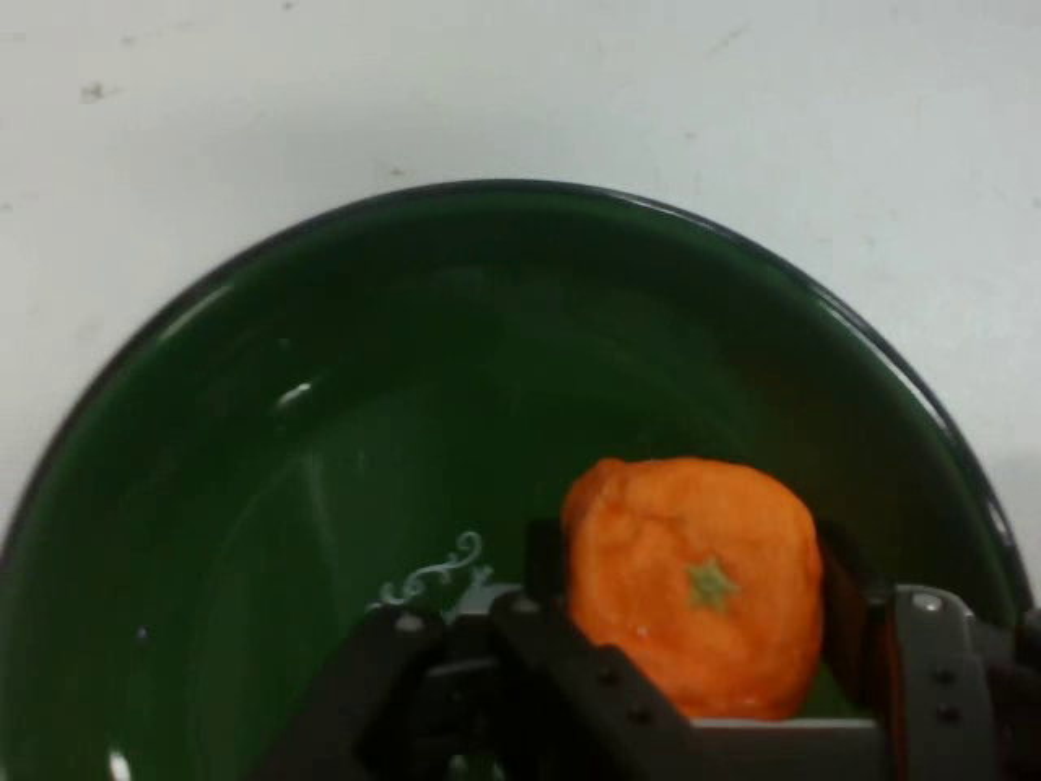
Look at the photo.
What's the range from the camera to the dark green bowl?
24.9 cm
